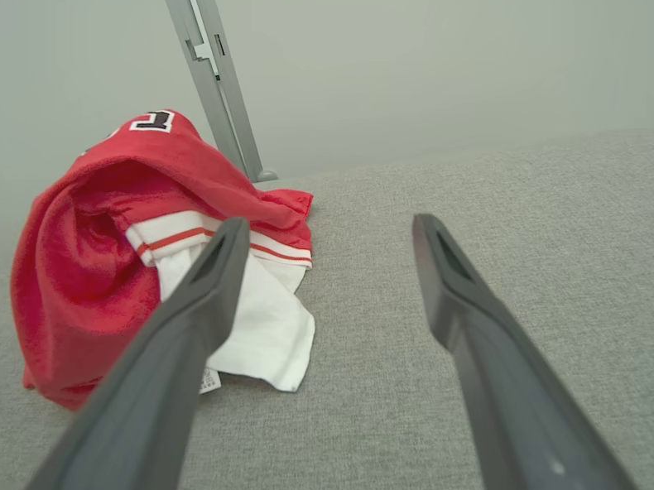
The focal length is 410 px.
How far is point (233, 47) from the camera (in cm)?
69.1
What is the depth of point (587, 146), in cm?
40.8
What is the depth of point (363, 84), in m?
0.712
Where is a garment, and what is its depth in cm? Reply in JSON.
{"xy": [93, 263], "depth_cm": 17.9}
